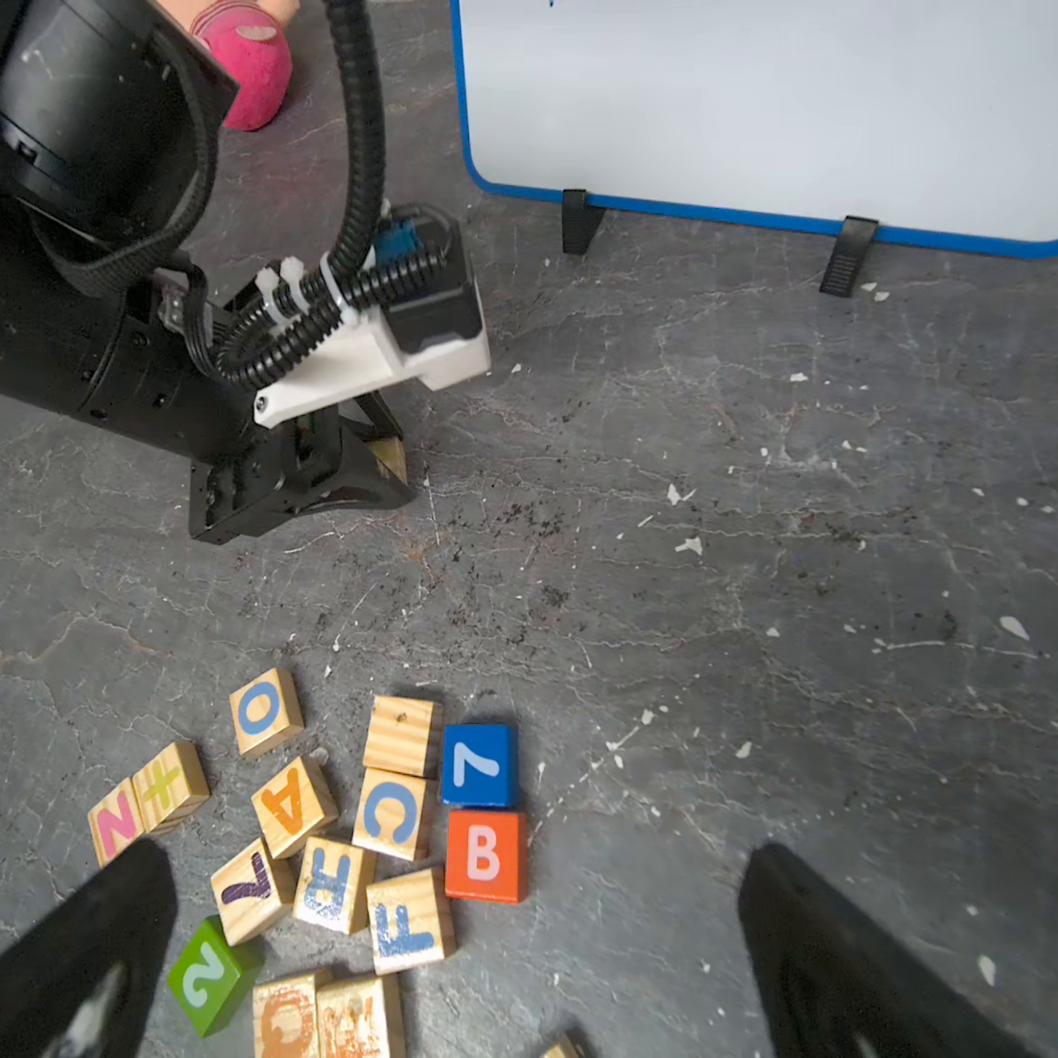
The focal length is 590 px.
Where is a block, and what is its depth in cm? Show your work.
Pixel: (293, 805)
Endpoints: (271, 779), (315, 833)
Size in the image = sqrt((315 - 271)^2 + (833 - 779)^2) = 70 px
Physical size ≈ 3.1 cm
Distance = focal length * physical size / size in the image = 590 * 3.1 / 70 = 26.1 cm
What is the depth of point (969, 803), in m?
0.200
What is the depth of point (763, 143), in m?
0.267
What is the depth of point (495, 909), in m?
0.237
